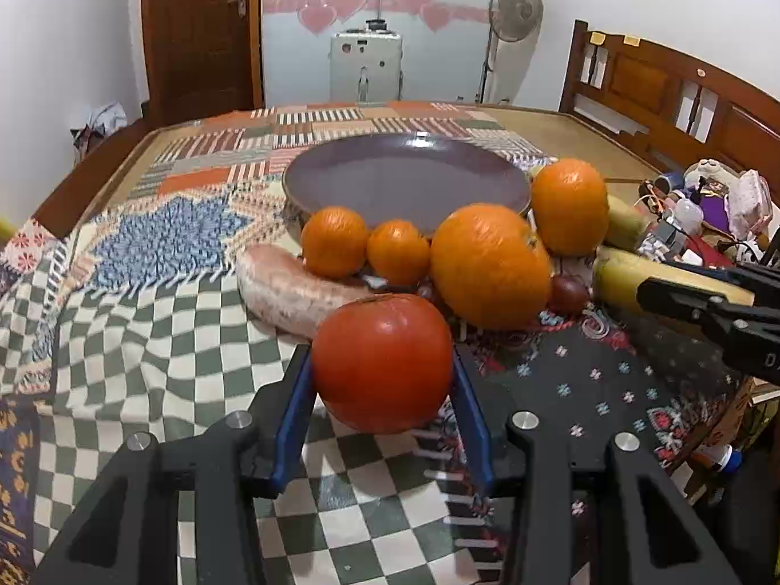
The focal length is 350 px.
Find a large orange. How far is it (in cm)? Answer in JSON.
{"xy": [490, 267], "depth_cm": 14.2}
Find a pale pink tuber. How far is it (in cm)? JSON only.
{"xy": [292, 289], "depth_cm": 15.9}
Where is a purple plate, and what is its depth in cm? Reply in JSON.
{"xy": [406, 176], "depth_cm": 29.4}
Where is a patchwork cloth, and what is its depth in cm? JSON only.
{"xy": [115, 329], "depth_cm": 14.6}
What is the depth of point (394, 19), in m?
1.734
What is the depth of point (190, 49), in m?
1.921
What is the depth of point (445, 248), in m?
0.155
